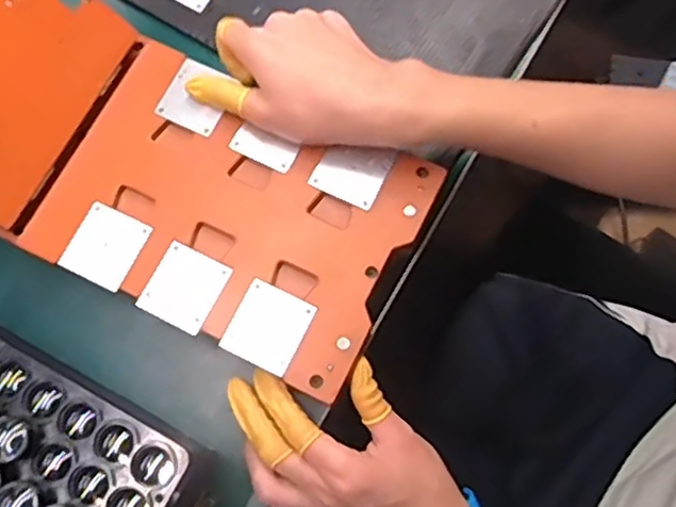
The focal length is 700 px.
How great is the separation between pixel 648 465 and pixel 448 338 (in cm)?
19.2

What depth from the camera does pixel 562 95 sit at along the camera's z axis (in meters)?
0.43

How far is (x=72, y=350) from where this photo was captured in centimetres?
47.6

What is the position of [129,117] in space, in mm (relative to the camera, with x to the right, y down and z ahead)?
(-143, -93, 481)

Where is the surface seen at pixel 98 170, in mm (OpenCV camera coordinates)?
(-160, -55, 470)

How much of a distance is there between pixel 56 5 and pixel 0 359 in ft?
0.74

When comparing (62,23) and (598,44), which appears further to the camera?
(598,44)

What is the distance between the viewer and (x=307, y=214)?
0.46m

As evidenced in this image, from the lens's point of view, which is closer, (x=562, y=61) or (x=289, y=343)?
(x=289, y=343)

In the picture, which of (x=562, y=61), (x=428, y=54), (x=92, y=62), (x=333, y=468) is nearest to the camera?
(x=333, y=468)

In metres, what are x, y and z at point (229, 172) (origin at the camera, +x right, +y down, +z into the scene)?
(-0.072, -0.054, 0.465)

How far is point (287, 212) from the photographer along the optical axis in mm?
458

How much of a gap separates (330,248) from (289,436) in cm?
11.9

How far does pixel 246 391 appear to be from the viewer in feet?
1.45

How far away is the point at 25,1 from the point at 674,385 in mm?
559

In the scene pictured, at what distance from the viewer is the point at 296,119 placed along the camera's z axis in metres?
0.44

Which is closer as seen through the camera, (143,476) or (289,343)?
(143,476)

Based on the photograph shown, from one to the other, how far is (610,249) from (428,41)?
518 millimetres

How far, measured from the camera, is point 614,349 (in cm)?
59.8

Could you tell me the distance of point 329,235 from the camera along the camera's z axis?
451mm

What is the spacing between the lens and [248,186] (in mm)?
463

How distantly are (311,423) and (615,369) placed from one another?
300 millimetres

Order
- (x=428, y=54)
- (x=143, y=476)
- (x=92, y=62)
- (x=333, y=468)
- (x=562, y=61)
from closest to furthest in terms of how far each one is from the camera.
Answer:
(x=143, y=476)
(x=333, y=468)
(x=92, y=62)
(x=428, y=54)
(x=562, y=61)
